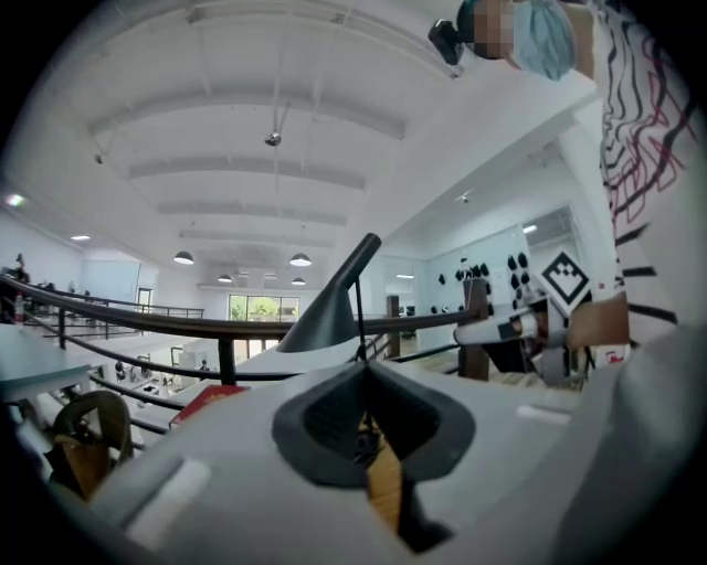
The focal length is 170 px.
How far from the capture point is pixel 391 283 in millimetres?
4554

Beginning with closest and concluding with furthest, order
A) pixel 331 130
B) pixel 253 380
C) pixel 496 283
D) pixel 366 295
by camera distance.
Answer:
1. pixel 253 380
2. pixel 331 130
3. pixel 496 283
4. pixel 366 295

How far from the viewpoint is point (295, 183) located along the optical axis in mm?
3329

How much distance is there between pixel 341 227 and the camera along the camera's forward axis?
5.117 meters

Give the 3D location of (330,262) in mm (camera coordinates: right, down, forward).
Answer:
(-1150, -728, 6613)

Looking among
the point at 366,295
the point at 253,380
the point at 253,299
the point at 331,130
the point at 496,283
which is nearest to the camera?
the point at 253,380

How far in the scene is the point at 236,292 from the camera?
563.9 cm

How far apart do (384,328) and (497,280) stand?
3.129m

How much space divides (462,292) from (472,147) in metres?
3.076

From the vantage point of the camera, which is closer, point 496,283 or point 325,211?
point 496,283

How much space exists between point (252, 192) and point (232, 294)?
4169 millimetres

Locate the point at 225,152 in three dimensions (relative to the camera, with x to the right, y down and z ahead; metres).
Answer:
(-2.568, -2.457, 2.212)

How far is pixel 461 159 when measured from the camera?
126.9 cm

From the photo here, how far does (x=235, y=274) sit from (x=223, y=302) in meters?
1.219

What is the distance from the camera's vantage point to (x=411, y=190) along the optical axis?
6.761 ft

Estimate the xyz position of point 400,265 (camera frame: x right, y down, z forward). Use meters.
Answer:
(1.165, -0.419, 4.644)

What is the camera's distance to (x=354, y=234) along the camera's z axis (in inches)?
170.48

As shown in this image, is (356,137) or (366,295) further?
(366,295)

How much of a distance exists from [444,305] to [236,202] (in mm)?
6103

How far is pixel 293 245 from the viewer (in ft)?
18.739

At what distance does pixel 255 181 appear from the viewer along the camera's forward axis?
3062mm

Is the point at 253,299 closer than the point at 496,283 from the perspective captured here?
No

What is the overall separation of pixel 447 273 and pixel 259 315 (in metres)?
6.617
